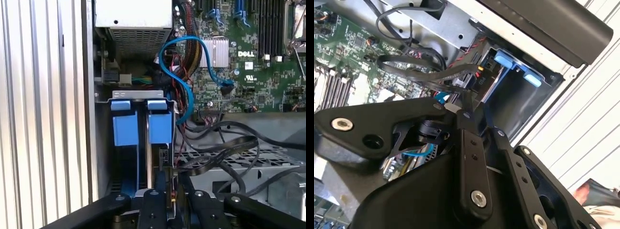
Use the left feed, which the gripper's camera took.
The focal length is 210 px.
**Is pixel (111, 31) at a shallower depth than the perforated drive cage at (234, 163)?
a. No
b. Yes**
b.

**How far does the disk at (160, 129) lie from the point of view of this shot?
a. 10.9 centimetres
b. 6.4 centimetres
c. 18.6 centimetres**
c.

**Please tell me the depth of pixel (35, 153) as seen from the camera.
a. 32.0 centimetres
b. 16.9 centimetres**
a.

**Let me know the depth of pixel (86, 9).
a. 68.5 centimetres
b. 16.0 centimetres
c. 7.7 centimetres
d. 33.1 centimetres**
b.

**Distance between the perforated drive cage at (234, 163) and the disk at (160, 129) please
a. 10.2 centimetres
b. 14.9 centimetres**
b.

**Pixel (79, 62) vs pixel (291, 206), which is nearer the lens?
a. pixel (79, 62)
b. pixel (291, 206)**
b.

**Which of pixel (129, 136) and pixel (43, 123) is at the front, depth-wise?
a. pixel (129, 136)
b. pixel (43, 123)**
a.

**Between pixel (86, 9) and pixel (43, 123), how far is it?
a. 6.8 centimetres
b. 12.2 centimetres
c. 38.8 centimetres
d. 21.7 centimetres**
d.

